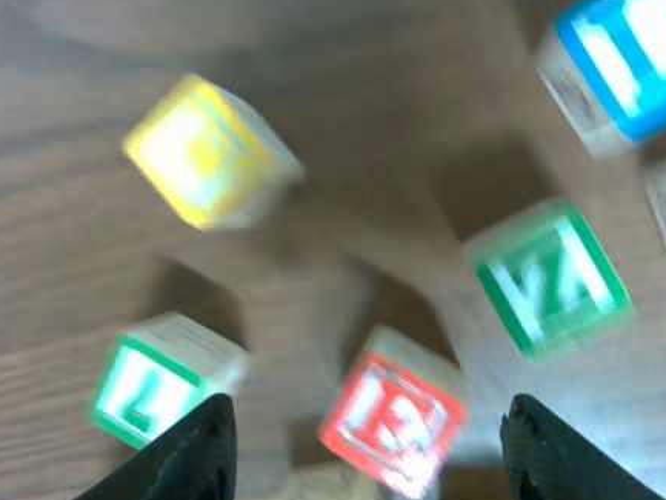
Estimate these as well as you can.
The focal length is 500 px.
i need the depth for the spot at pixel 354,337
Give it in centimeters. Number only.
16.3
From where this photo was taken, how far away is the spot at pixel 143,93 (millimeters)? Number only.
173
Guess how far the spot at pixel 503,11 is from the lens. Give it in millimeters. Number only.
145
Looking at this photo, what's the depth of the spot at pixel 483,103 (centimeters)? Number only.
14.9
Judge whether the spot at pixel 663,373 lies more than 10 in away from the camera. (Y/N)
N
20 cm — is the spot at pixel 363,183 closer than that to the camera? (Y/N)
Y
